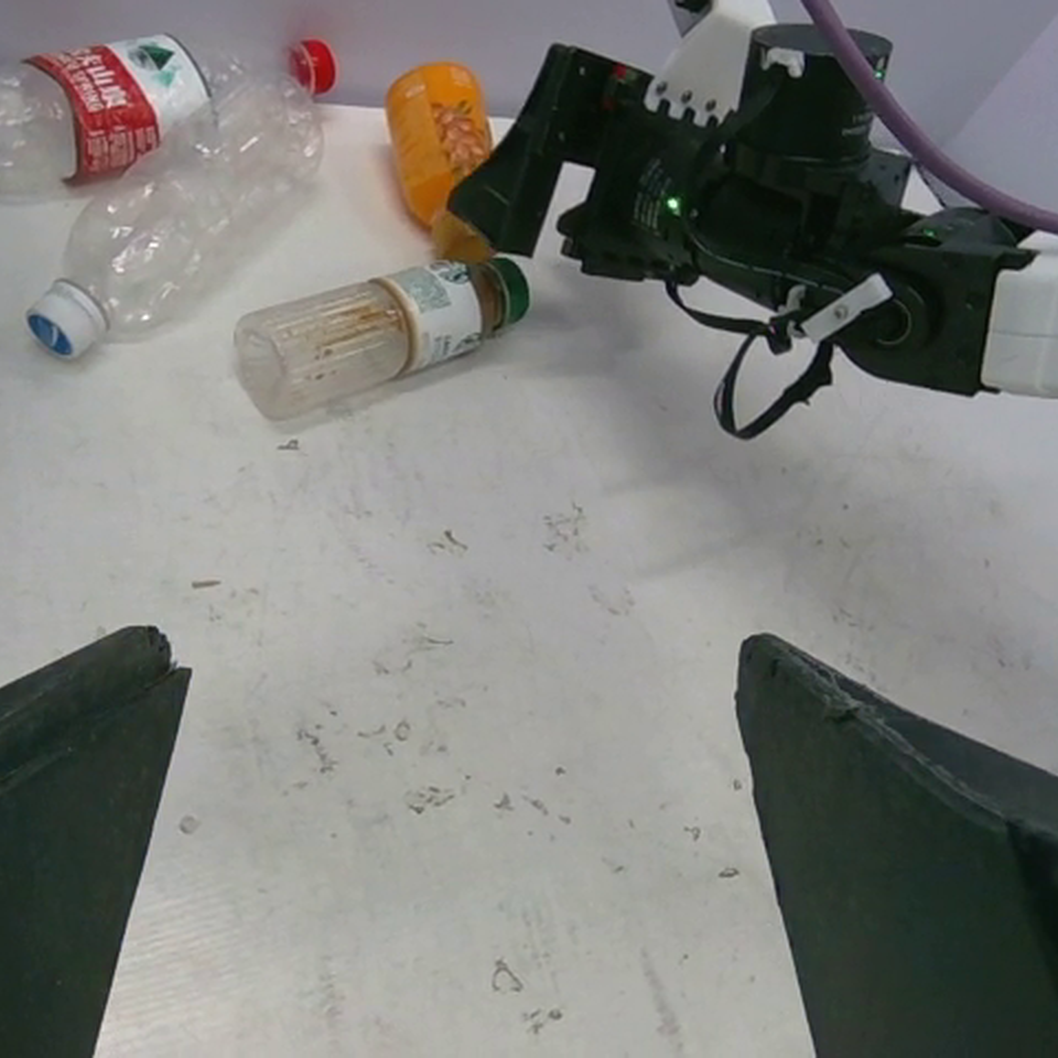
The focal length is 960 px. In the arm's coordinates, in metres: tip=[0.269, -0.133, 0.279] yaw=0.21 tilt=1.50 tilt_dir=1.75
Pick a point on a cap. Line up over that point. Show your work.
Cap: pixel (65, 314)
Spot straight below the gripper: (240, 969)
Gap right in the picture ~ -0.128 m
Gap up in the picture ~ 0.272 m
Picture right, in the arm's axes = (cos(yaw), sin(yaw)) = (cos(0.21), sin(0.21)) = (0.978, 0.208)
Picture up, in the arm's axes = (-sin(yaw), cos(yaw)) = (-0.208, 0.978)
Move = gap right * picture right + gap up * picture up = -0.128 * (0.978, 0.208) + 0.272 * (-0.208, 0.978) = (-0.182, 0.239) m
Goal = tip + move = (0.269, -0.133) + (-0.182, 0.239) = (0.087, 0.106) m
Distance to move = sqrt((-0.182)**2 + 0.239**2) = 0.300 m
Lined up before moving (within 0.02 m)? 0.300 >= 0.02, so no
